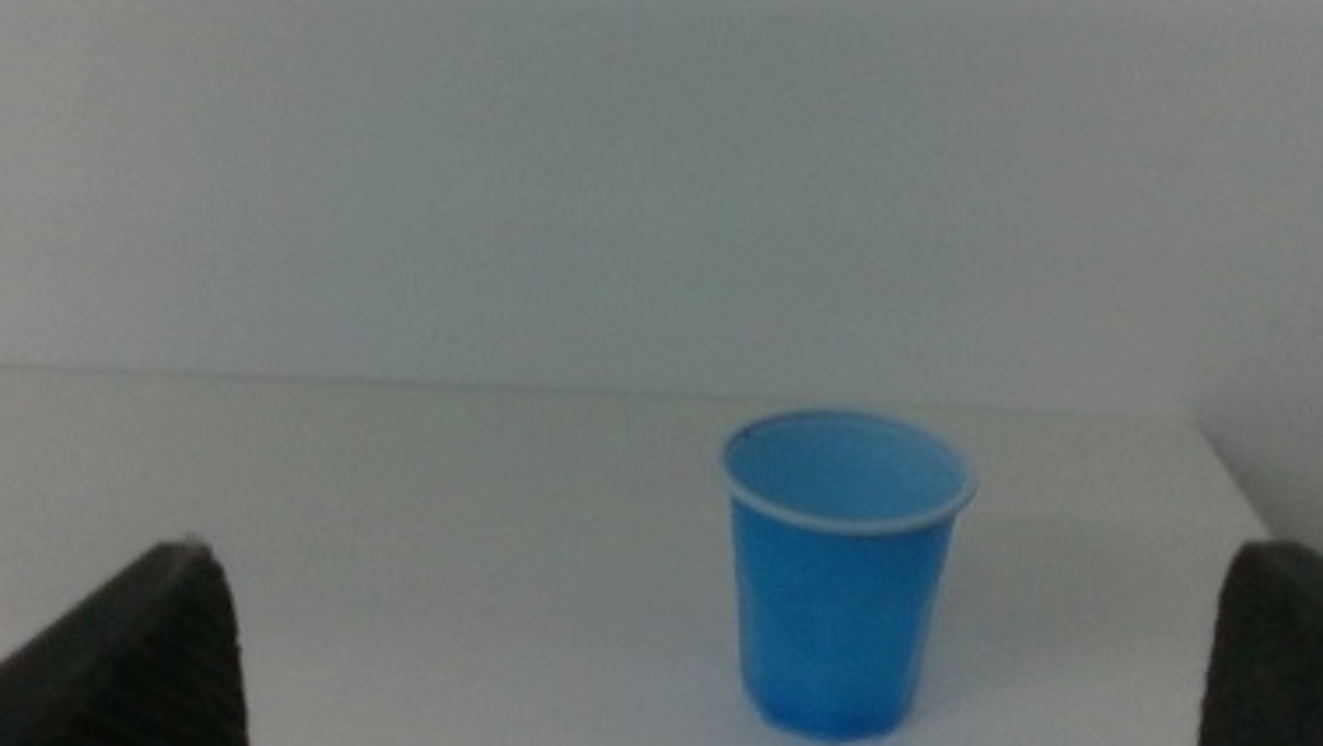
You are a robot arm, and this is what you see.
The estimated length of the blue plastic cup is 8.9 centimeters.
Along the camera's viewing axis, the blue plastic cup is 42.1 centimeters out.
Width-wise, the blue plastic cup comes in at 5.6 centimeters.
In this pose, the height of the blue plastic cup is 7.7 centimeters.
